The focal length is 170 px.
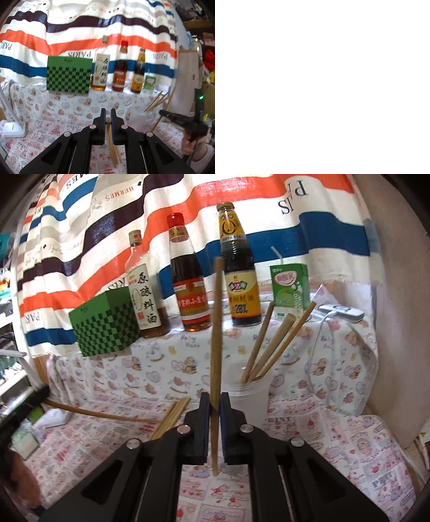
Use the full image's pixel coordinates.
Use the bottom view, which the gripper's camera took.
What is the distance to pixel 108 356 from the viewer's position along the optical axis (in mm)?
349

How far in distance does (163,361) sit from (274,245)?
32.9 centimetres

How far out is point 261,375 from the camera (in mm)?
213

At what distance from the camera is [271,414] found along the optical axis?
0.890 feet

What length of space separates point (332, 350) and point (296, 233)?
0.783 feet

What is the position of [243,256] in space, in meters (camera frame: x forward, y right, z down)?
(0.237, 0.050, -0.167)

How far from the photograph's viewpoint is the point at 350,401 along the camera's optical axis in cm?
28.7

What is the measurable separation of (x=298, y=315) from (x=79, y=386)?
2.272 feet

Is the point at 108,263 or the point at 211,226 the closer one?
the point at 211,226

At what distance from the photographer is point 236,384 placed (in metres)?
0.21

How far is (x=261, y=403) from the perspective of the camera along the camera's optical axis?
0.745 ft

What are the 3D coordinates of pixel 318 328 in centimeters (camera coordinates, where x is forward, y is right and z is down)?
(24.9, 18.8, -4.6)

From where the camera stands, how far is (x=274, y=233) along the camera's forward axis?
241mm

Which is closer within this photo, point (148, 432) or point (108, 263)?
point (148, 432)

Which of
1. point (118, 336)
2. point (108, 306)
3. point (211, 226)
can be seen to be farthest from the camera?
point (118, 336)

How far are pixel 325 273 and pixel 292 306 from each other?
0.09 meters

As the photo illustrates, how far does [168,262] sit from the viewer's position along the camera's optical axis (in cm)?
29.6
